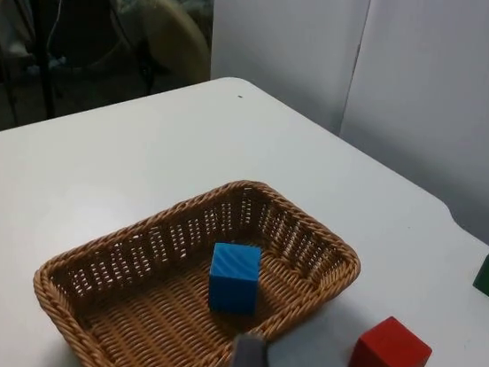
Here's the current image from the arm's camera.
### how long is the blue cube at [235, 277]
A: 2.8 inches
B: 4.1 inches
A: 2.8 inches

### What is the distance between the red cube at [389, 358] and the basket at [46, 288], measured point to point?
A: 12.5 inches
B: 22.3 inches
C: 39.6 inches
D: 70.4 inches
A: 12.5 inches

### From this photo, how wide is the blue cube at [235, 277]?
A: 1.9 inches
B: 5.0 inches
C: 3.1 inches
A: 1.9 inches

